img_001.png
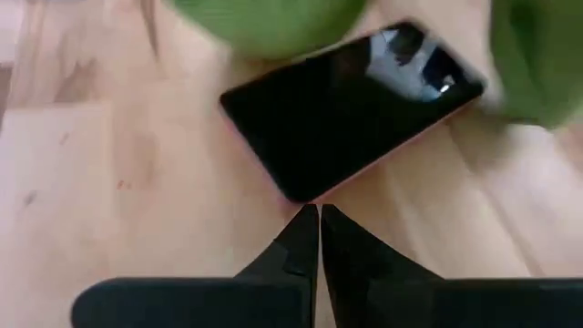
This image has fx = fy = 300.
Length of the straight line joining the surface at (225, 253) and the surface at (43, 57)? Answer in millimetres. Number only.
157

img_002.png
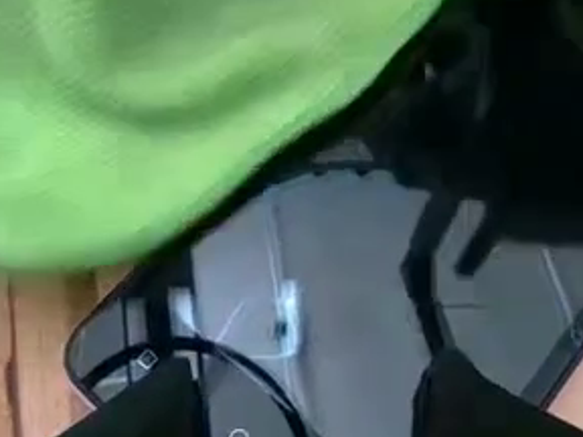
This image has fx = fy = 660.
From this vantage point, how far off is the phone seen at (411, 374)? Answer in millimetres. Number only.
107

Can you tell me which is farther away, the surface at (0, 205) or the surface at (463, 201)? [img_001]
surface at (463, 201)

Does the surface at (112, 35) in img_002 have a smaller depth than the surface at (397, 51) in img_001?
Yes

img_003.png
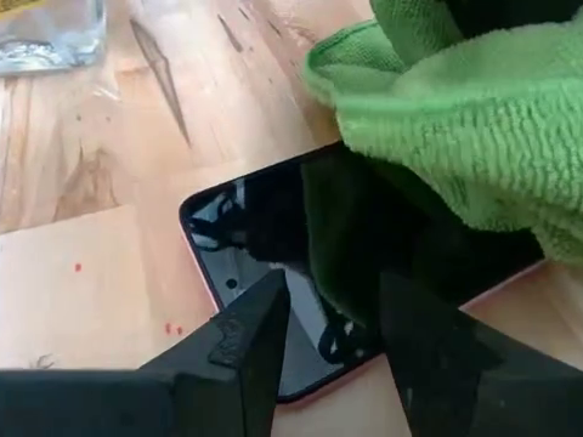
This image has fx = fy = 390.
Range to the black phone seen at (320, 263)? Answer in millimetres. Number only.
118

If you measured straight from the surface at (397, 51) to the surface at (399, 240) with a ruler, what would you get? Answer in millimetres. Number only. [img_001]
134

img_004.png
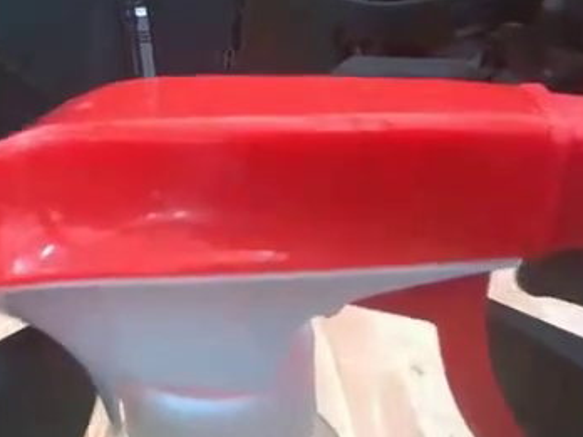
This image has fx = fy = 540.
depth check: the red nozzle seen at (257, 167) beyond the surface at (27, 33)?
No

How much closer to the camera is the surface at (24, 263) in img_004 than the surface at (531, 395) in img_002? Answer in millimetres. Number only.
43

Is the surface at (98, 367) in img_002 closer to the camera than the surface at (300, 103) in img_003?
Yes

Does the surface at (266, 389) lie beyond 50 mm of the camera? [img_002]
Yes

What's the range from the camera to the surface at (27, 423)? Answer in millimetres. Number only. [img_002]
103

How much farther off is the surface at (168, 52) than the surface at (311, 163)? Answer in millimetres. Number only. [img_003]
44

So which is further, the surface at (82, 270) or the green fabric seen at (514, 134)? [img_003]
surface at (82, 270)

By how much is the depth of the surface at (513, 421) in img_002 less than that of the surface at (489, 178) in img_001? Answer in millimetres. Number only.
94

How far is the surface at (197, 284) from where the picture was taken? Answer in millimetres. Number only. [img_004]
64

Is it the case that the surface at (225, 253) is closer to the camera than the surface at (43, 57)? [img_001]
Yes

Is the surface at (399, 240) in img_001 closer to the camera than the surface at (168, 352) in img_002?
No

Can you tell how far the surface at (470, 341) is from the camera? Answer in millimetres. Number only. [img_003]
66

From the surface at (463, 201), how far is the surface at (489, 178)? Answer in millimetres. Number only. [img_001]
28

